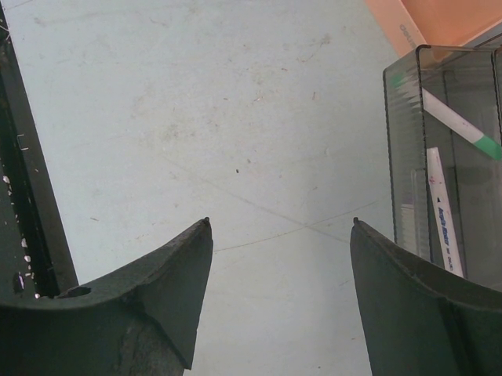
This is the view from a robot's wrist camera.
Prompt: If the gripper closed right now aiming at the white marker at <439, 193>, on which side of the white marker at <439, 193>, from the camera's view, would the gripper close, left or right?
Response: Left.

Prompt: If an object at the centre and the white marker at <439, 193> were listed from right to left, would the white marker at <439, 193> be listed before or after the centre object?
Response: Before.

